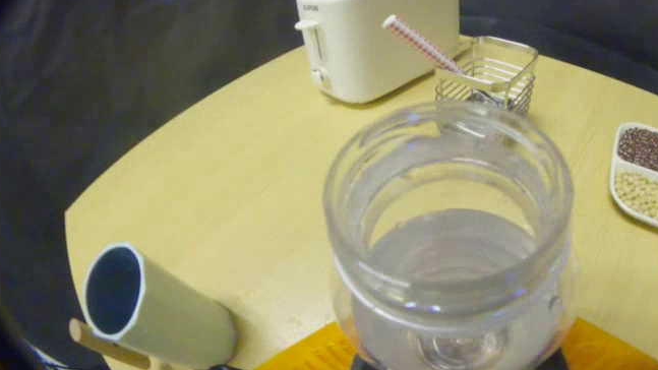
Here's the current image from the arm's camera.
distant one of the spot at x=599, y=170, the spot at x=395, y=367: spot at x=599, y=170
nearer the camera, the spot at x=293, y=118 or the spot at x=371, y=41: spot at x=371, y=41
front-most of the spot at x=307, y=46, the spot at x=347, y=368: spot at x=347, y=368
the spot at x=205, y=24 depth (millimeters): 651
